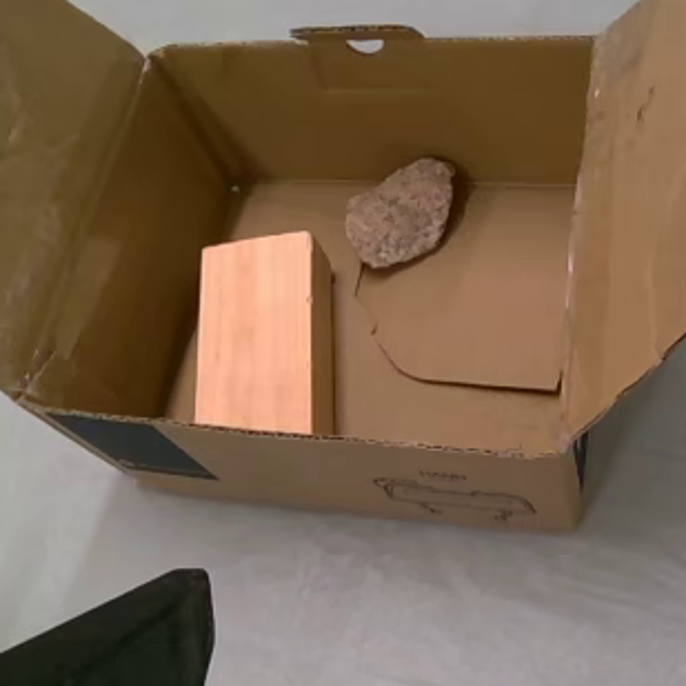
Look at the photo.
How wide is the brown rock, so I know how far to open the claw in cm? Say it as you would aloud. six centimetres
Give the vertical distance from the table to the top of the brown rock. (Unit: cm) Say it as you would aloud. three centimetres
